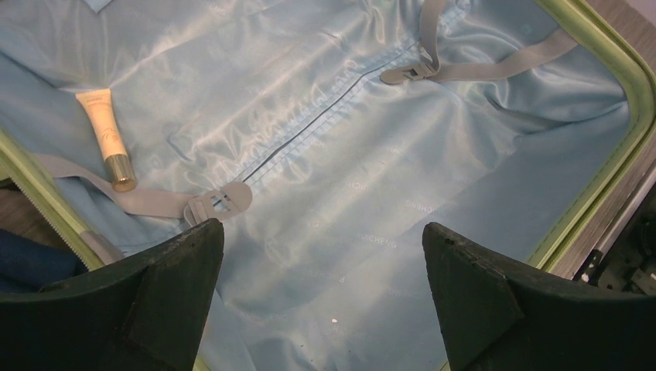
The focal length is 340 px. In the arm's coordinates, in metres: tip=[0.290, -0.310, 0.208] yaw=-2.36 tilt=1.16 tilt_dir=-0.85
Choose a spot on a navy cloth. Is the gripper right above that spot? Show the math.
Navy cloth: pixel (35, 264)
Going straight down, the gripper lands at: (301, 257)
Offset right in the image ≈ -0.155 m
Offset up in the image ≈ -0.014 m
Image right, in the arm's axes = (cos(yaw), sin(yaw)) = (cos(-2.36), sin(-2.36)) = (-0.710, -0.704)
Image up, in the arm's axes = (-sin(yaw), cos(yaw)) = (0.704, -0.710)
Move = offset right × image right + offset up × image up = -0.155 × (-0.710, -0.704) + (-0.014) × (0.704, -0.710) = (0.100, 0.119) m
New position = tip + move = (0.290, -0.310) + (0.100, 0.119) = (0.390, -0.191) m
Length of the move = √(0.100² + 0.119²) = 0.155 m
Lined up (within 0.02 m)? 0.155 ≥ 0.02, so no
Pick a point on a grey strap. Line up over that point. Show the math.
Grey strap: pixel (151, 202)
Going straight down, the gripper lands at: (301, 257)
Offset right in the image ≈ -0.135 m
Offset up in the image ≈ 0.045 m
Image right, in the arm's axes = (cos(yaw), sin(yaw)) = (cos(-2.36), sin(-2.36)) = (-0.710, -0.704)
Image up, in the arm's axes = (-sin(yaw), cos(yaw)) = (0.704, -0.710)
Move = offset right × image right + offset up × image up = -0.135 × (-0.710, -0.704) + 0.045 × (0.704, -0.710) = (0.128, 0.063) m
New position = tip + move = (0.290, -0.310) + (0.128, 0.063) = (0.418, -0.247) m
Length of the move = √(0.128² + 0.063²) = 0.143 m
Lined up to begin with (within 0.02 m)? 0.143 ≥ 0.02, so no
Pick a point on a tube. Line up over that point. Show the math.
Tube: pixel (94, 100)
Going straight down, the gripper lands at: (301, 257)
Offset right in the image ≈ -0.203 m
Offset up in the image ≈ 0.146 m
Image right, in the arm's axes = (cos(yaw), sin(yaw)) = (cos(-2.36), sin(-2.36)) = (-0.710, -0.704)
Image up, in the arm's axes = (-sin(yaw), cos(yaw)) = (0.704, -0.710)
Move = offset right × image right + offset up × image up = -0.203 × (-0.710, -0.704) + 0.146 × (0.704, -0.710) = (0.247, 0.039) m
New position = tip + move = (0.290, -0.310) + (0.247, 0.039) = (0.537, -0.271) m
Length of the move = √(0.247² + 0.039²) = 0.250 m
Lined up to begin with (within 0.02 m)? 0.250 ≥ 0.02, so no
